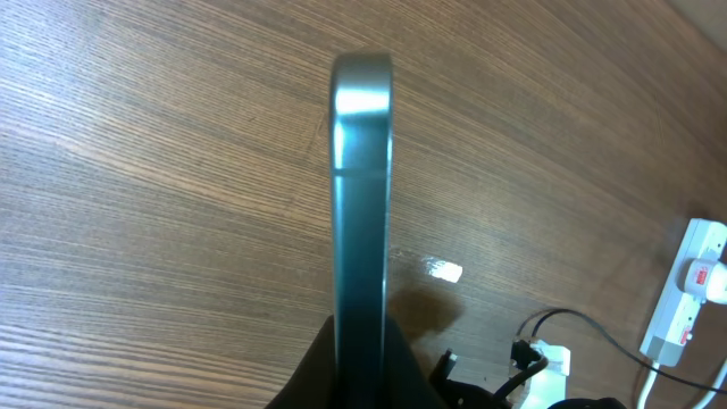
depth from camera for point x=591, y=219
Use centimetres.
44.2
Give an estimate of the distance between point x=113, y=116 and point x=591, y=219. Use centimetres.
49.5
Tell me how far into the scene point x=126, y=99 sits, measured from the camera. Use centimetres.
26.0
